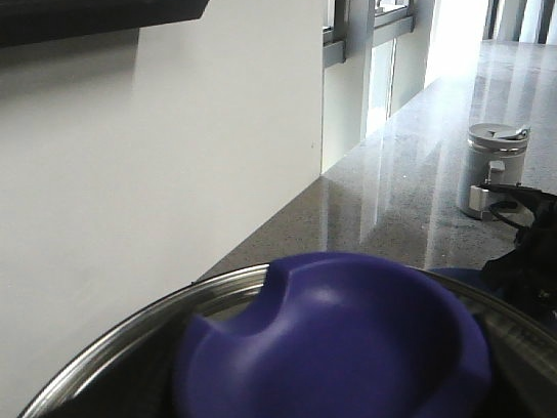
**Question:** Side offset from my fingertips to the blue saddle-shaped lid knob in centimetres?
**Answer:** right: 0.5

